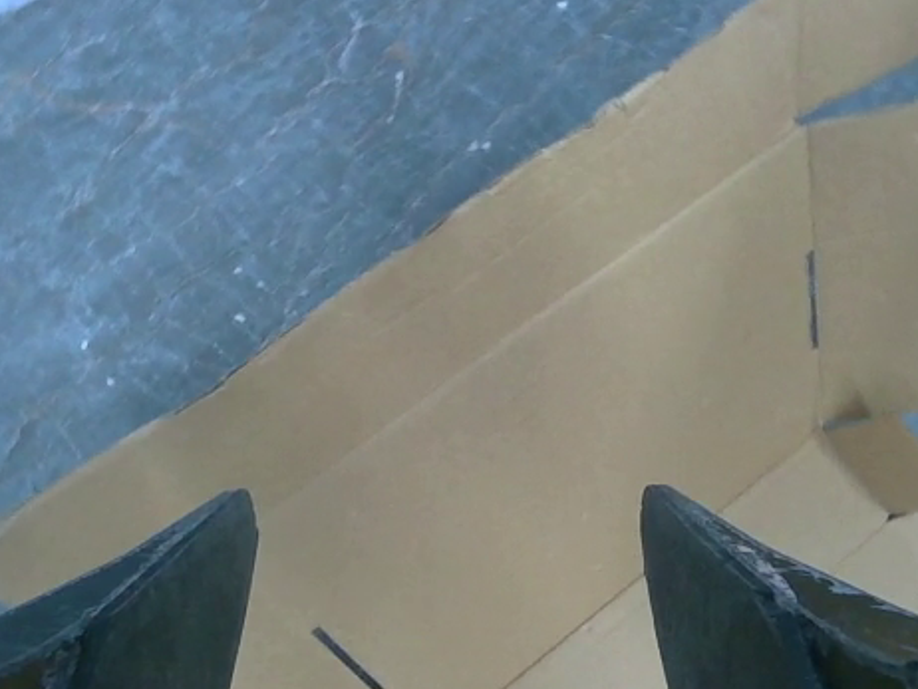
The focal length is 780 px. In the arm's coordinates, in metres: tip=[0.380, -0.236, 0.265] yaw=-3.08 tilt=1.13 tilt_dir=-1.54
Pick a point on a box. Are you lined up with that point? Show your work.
Box: pixel (704, 296)
Where the gripper would land if lowered vertically: (411, 550)
Gap right in the image ≈ 0.117 m
Gap up in the image ≈ 0.101 m
Image right, in the arm's axes = (cos(yaw), sin(yaw)) = (cos(-3.08), sin(-3.08)) = (-0.998, -0.062)
Image up, in the arm's axes = (-sin(yaw), cos(yaw)) = (0.062, -0.998)
Move = gap right * image right + gap up * image up = 0.117 * (-0.998, -0.062) + 0.101 * (0.062, -0.998) = (-0.111, -0.108) m
New position = tip + move = (0.380, -0.236) + (-0.111, -0.108) = (0.269, -0.344) m
Length of the move = sqrt((-0.111)^2 + (-0.108)^2) = 0.155 m
Lined up (within 0.02 m)? 0.155 >= 0.02, so no
